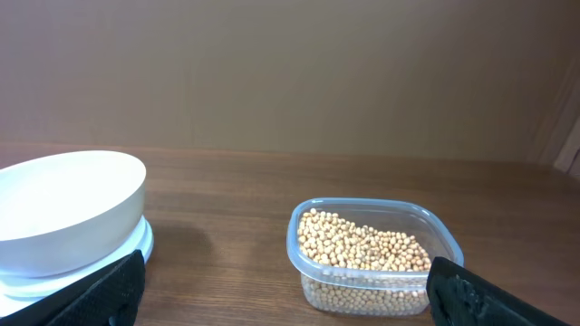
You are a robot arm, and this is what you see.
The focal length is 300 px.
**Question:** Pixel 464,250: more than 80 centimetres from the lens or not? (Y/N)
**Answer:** N

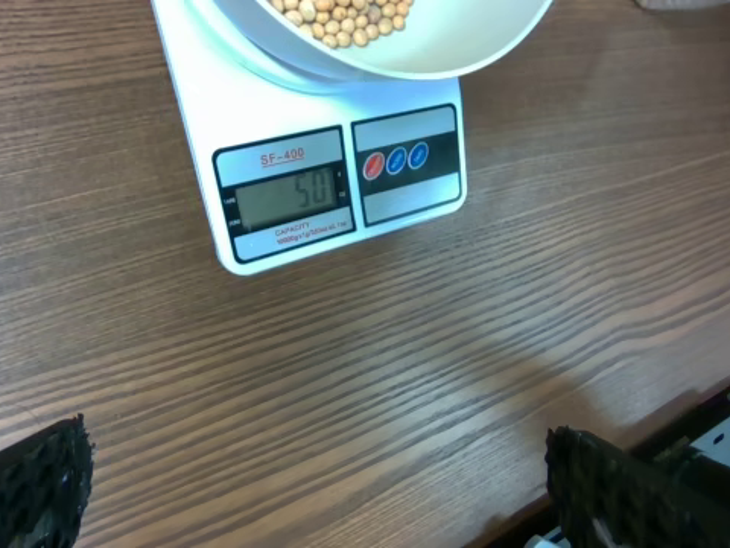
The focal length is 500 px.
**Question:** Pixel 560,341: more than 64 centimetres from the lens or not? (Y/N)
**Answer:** N

